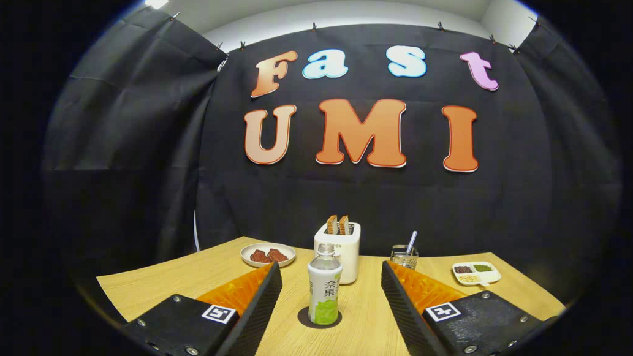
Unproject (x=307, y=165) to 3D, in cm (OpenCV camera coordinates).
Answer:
(-3.8, -6.0, 81.3)

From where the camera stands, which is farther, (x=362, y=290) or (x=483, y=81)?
(x=483, y=81)

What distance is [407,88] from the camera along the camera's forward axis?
2.246ft

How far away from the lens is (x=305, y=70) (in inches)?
33.31

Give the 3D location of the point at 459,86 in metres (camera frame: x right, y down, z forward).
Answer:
(0.594, -0.453, 0.602)

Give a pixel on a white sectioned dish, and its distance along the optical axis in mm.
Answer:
[476, 272], 361 mm

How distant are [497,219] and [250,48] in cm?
170.9

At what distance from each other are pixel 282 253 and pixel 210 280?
0.866ft

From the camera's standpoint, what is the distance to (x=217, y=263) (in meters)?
0.509

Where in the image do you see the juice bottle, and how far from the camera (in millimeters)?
(324,285), 268 millimeters

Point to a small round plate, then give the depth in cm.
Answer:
(268, 254), 60.5 cm

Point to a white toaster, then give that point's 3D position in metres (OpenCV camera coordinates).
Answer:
(346,251), at (0.067, 0.195, 0.432)

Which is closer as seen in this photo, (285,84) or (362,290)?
(362,290)

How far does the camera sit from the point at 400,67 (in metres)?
0.697

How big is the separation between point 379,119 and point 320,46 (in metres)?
0.585

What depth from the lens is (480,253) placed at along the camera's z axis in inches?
21.47

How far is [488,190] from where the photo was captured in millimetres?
557

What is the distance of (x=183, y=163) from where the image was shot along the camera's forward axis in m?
0.852

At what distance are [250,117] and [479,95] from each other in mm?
1070

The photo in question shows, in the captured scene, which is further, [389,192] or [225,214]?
[225,214]

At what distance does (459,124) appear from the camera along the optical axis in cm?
60.7

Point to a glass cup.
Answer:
(404, 257)

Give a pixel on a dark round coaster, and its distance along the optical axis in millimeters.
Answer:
(305, 320), 289 millimeters
